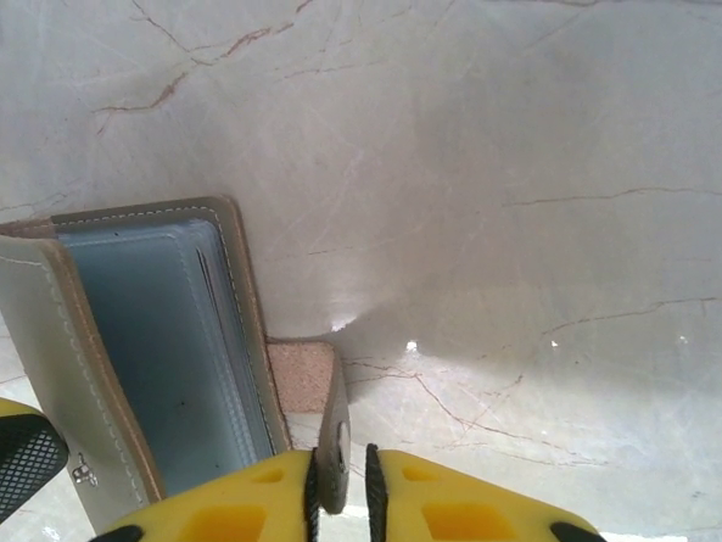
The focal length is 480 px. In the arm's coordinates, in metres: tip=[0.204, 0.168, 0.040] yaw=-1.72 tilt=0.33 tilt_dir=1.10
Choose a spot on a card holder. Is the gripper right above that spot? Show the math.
Card holder: pixel (128, 303)
Spot straight below the gripper: (342, 474)
Gap right in the image ≈ -0.057 m
Gap up in the image ≈ 0.024 m
Image right, in the arm's axes = (cos(yaw), sin(yaw)) = (cos(-1.72), sin(-1.72)) = (-0.149, -0.989)
Image up, in the arm's axes = (-sin(yaw), cos(yaw)) = (0.989, -0.149)
Move = gap right × image right + gap up × image up = -0.057 × (-0.149, -0.989) + 0.024 × (0.989, -0.149) = (0.032, 0.053) m
Target = tip + move = (0.204, 0.168) + (0.032, 0.053) = (0.236, 0.221) m
Distance to move = √(0.032² + 0.053²) = 0.062 m
Lined up (within 0.02 m)? 0.062 ≥ 0.02, so no
